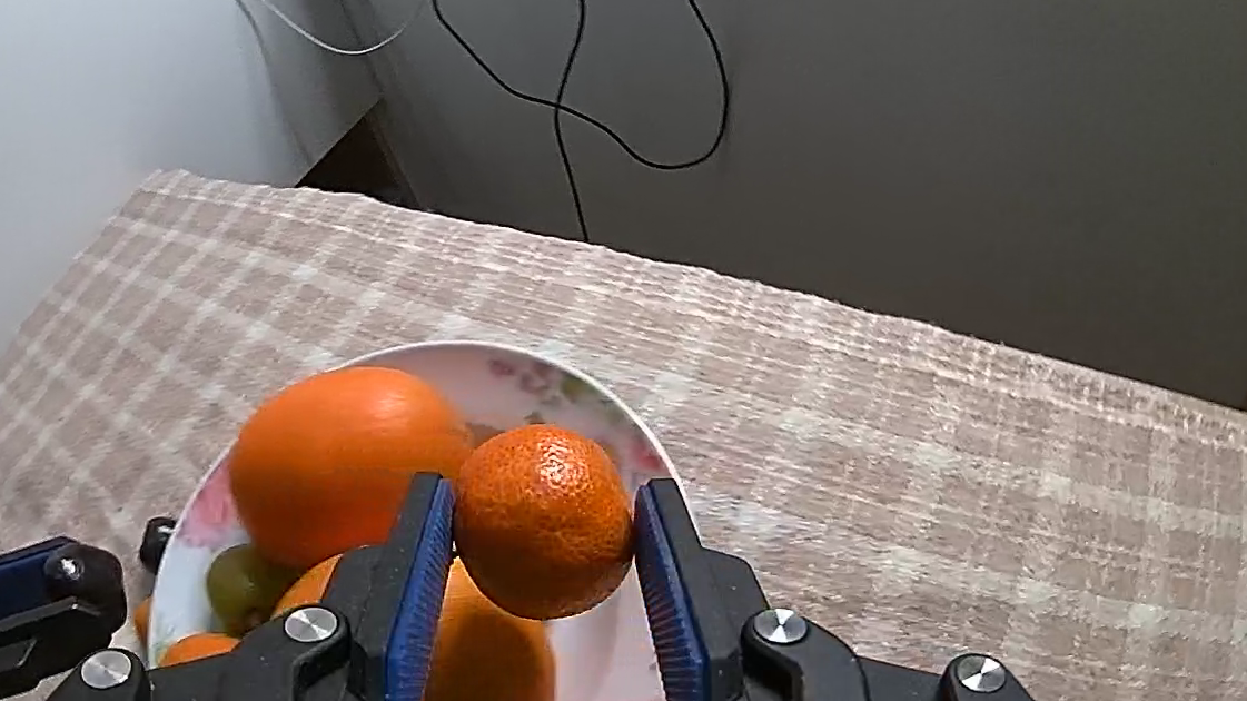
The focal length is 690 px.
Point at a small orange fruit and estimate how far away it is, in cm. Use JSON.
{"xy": [541, 521], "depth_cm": 11.6}
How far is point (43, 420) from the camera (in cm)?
32.2
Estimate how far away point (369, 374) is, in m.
0.19
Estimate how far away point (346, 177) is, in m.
0.75
